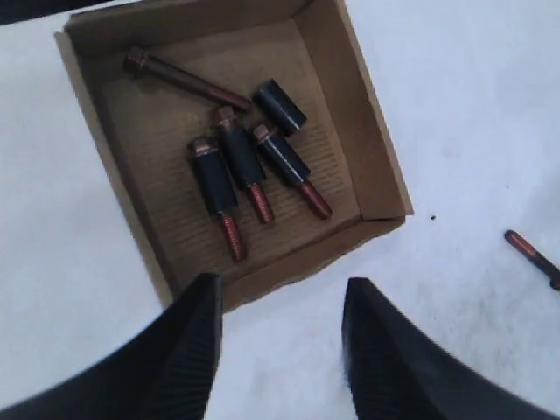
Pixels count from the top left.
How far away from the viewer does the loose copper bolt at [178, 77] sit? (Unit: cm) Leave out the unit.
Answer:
23.5
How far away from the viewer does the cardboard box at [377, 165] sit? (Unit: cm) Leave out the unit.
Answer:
26.1
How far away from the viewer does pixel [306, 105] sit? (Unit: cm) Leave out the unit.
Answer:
27.5
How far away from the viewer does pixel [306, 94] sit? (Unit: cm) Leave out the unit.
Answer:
27.5
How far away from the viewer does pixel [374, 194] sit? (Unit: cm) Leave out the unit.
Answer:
27.1
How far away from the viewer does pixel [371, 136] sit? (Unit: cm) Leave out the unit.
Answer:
25.8
